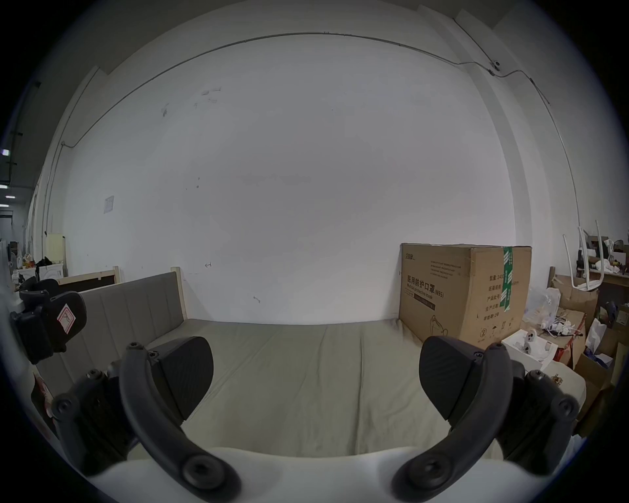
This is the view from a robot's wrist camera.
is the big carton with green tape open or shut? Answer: shut
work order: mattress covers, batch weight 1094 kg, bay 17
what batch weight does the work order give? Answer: the batch weight is 1094 kg.
Would you say the point at (472, 213) lies more than 70 in from where the camera is? Answer: No
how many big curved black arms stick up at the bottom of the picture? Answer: two
What distance separates the point at (268, 372) from the camera (inches)? Just the number. Answer: 24.7
How far back from the lens is the point at (433, 292) (inches)? Just the number. Answer: 29.1
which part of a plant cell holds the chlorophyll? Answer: the chloroplasts
Please report how much more distance separates the camera from the point at (426, 280) than from the cardboard box at (466, 292). Measure in inches. Just the number. Answer: 11.5
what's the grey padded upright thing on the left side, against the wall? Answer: it looks like a padded headboard.
